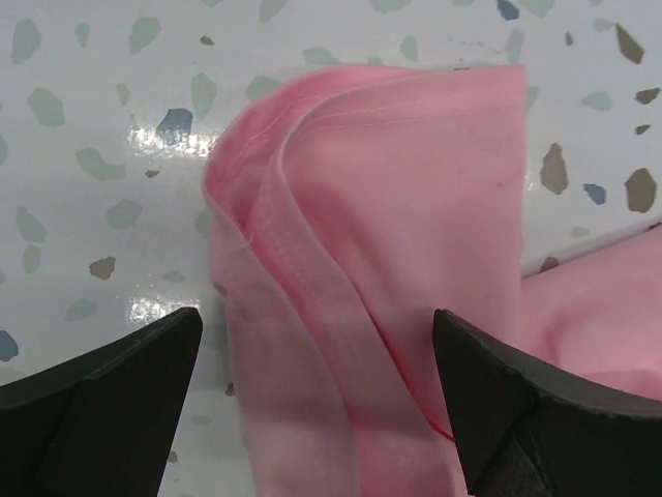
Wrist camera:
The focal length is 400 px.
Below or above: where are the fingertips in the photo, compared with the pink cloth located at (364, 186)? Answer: below
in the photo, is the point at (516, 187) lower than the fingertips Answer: no
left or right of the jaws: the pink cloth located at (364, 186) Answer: right
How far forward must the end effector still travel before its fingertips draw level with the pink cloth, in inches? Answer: 1.5 in
